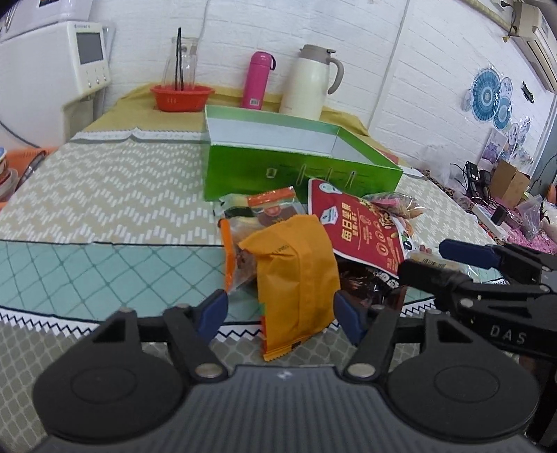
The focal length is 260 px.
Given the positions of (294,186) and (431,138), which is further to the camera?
(431,138)

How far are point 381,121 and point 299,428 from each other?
1.06 meters

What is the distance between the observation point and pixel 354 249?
220mm

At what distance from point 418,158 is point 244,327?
46.36 inches

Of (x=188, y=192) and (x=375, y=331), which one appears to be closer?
(x=375, y=331)

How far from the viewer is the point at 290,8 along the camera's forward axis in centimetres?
58.3

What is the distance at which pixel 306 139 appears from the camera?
19.34 inches

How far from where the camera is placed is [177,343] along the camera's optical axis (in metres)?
0.07

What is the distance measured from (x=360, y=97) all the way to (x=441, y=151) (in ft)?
1.66

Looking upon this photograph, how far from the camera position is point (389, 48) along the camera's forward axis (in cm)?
72.5

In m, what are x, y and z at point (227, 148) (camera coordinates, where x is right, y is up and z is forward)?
(-0.061, 0.085, 0.253)

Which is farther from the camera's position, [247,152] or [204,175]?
[204,175]

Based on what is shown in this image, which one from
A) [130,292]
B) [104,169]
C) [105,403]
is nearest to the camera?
[105,403]

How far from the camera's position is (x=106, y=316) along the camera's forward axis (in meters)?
0.14

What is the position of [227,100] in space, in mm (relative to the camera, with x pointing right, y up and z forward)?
(-188, 410, 724)

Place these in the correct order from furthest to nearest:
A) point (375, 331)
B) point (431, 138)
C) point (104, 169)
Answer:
point (431, 138) → point (104, 169) → point (375, 331)

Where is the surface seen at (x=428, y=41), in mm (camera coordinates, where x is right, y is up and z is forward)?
(568, 763, 711)

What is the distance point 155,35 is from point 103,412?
872mm

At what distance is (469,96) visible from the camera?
0.90m

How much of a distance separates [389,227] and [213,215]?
195 mm

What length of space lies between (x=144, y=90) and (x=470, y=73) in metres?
1.36

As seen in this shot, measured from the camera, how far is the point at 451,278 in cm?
12.8

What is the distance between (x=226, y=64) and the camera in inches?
26.07
